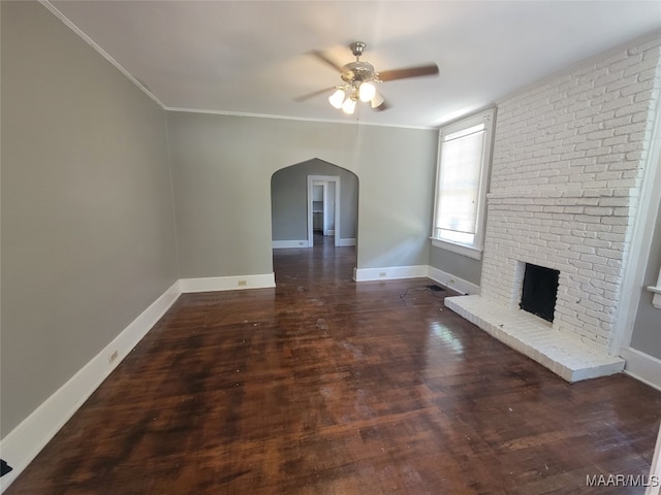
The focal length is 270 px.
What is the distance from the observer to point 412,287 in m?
4.39

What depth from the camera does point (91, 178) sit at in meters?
2.02

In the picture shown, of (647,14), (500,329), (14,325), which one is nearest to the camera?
(14,325)

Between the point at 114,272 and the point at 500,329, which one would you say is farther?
the point at 500,329

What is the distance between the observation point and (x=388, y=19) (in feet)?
5.90

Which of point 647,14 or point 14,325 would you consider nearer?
point 14,325

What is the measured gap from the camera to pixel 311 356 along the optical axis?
96.0 inches

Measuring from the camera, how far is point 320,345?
261 centimetres

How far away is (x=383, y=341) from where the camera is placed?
2.70 metres

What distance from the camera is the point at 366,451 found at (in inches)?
59.5

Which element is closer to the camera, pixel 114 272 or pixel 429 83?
pixel 114 272

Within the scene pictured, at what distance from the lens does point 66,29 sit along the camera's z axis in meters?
1.81

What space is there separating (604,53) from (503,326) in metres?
2.51

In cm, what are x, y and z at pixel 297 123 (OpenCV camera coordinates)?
(-49, -187, 406)

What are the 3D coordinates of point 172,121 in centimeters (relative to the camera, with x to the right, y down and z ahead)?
(-213, -171, 366)

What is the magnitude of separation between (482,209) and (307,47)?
2896 mm

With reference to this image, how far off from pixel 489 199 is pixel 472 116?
1.25 meters

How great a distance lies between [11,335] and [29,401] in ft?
1.32

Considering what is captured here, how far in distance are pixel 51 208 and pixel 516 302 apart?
14.1 ft

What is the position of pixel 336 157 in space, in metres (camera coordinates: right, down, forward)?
(0.09, -1.43, 4.28)

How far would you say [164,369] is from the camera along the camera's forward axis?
2.23m

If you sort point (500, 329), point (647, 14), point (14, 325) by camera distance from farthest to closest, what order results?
point (500, 329)
point (647, 14)
point (14, 325)

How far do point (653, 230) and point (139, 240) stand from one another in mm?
4450
